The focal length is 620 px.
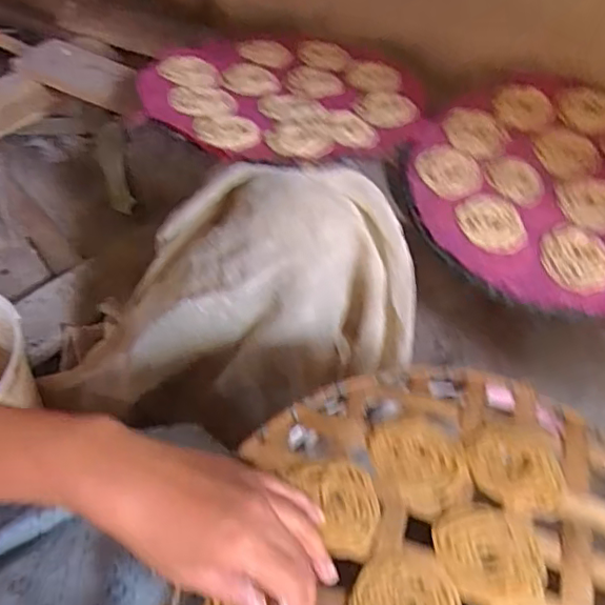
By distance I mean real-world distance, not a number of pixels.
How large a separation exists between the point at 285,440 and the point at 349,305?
0.263 metres

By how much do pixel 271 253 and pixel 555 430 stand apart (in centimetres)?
30.7

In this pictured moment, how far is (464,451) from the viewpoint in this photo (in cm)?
46.7

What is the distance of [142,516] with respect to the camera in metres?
0.326

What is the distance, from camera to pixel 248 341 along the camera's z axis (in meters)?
0.690

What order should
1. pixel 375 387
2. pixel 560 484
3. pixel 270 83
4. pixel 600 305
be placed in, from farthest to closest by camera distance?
pixel 270 83
pixel 600 305
pixel 375 387
pixel 560 484

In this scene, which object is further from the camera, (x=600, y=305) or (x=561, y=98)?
(x=561, y=98)

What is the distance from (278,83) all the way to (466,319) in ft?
1.865

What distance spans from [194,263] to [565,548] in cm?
45.5

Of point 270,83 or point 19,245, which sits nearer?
point 270,83

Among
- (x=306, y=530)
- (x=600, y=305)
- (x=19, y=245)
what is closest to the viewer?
(x=306, y=530)

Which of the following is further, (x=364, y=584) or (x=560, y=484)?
(x=560, y=484)

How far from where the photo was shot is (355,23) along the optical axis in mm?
1447

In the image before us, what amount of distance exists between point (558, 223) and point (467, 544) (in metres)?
0.420

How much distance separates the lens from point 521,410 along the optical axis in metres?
0.505

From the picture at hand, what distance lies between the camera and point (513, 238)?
0.699 m

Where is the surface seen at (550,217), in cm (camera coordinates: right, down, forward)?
(28.0, -9.7, 72.0)

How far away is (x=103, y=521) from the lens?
32.8 cm

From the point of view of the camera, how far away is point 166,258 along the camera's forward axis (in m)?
0.777

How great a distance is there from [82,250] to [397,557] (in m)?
0.963

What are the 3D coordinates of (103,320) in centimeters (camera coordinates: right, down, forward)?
(-32.0, 2.8, 96.7)

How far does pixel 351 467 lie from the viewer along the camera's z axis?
0.454m

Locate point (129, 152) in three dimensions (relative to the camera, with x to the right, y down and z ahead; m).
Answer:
(-0.413, -0.357, 1.439)
